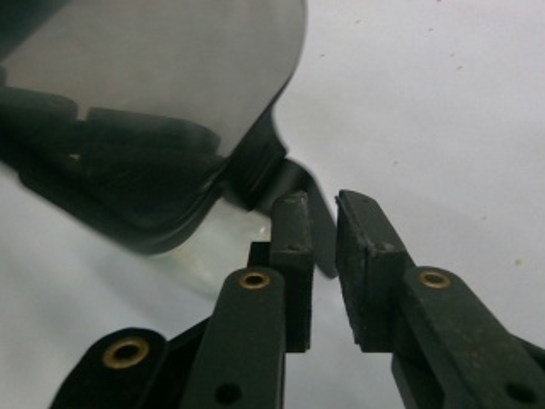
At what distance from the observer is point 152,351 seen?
5.8 centimetres

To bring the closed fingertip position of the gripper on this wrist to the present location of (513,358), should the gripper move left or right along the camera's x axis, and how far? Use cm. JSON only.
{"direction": "right", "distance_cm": 1.9}

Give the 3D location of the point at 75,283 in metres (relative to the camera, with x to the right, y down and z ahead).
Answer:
(-0.106, 0.043, 0.206)

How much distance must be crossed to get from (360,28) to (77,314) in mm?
238

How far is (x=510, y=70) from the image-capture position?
190 mm

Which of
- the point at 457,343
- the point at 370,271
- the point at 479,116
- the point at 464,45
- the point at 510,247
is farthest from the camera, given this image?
the point at 464,45

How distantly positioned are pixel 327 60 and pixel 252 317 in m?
0.207

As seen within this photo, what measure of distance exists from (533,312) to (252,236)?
0.405ft

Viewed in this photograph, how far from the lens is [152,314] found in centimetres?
18.3

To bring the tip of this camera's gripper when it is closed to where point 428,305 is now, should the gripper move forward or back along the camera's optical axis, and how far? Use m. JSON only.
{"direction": "back", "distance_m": 0.050}

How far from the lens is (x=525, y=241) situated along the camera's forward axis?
0.483 ft

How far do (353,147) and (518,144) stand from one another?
0.257 feet

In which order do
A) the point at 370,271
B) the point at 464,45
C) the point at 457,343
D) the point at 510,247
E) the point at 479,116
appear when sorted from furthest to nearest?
1. the point at 464,45
2. the point at 479,116
3. the point at 510,247
4. the point at 370,271
5. the point at 457,343

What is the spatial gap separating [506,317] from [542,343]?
0.54 inches

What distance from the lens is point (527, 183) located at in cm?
15.9

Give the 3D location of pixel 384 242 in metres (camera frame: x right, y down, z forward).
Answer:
(0.023, 0.008, 0.076)

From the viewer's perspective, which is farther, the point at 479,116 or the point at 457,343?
the point at 479,116

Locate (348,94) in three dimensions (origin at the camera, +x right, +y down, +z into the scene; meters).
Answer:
(0.045, -0.064, 0.214)

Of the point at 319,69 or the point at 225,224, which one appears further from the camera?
the point at 319,69

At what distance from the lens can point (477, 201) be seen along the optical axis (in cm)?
16.1

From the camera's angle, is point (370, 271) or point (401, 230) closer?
point (370, 271)

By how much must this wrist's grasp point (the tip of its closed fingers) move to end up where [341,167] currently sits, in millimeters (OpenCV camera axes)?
(21, -25, 80)

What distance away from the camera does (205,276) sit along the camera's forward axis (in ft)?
0.603

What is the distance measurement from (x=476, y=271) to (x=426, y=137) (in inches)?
2.87

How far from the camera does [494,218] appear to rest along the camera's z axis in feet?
0.510

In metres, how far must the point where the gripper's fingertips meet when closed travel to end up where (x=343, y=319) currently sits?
0.062

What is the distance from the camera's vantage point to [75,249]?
21.7 centimetres
